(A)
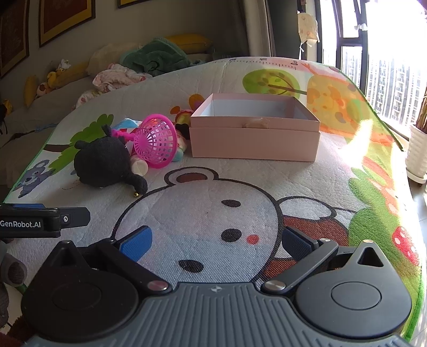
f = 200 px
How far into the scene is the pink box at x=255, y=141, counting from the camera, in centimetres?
29 cm
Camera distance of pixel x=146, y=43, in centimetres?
95 cm
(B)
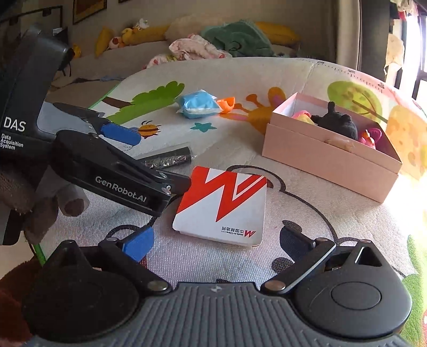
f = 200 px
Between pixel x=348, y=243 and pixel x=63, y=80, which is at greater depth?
pixel x=63, y=80
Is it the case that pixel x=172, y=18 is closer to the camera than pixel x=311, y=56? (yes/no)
no
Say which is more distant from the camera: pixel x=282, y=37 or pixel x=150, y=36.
pixel x=150, y=36
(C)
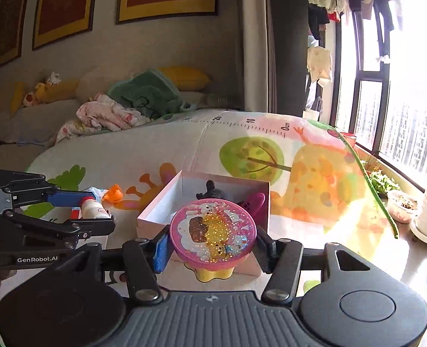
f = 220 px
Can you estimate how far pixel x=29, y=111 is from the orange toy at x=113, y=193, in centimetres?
152 cm
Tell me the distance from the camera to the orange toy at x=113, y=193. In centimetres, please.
46 cm
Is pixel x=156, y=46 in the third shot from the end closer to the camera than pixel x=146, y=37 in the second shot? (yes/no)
yes
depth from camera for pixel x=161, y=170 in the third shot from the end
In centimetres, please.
30 cm
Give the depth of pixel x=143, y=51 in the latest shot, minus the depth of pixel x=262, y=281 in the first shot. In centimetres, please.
109 cm
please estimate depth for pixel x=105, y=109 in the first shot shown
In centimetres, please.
53 cm
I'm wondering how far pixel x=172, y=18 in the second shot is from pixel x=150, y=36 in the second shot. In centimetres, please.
22 cm
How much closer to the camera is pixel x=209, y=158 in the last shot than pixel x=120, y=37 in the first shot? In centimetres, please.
48 cm
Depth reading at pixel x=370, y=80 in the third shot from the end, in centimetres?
172 cm
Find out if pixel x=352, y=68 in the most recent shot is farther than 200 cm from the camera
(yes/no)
yes
